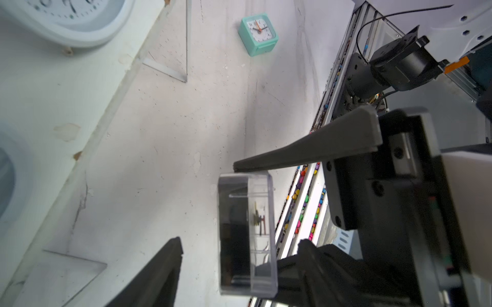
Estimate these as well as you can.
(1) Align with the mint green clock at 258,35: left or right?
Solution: The answer is right.
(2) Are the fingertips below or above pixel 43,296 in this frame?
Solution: In the frame, the fingertips are above pixel 43,296.
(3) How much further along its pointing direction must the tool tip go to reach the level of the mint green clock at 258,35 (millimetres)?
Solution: The mint green clock at 258,35 is 339 mm ahead.
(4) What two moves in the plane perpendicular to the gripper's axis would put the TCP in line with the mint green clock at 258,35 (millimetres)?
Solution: Move the gripper 33 mm right and 126 mm up.
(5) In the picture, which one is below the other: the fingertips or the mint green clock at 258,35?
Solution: The fingertips appear below the mint green clock at 258,35 in the picture.
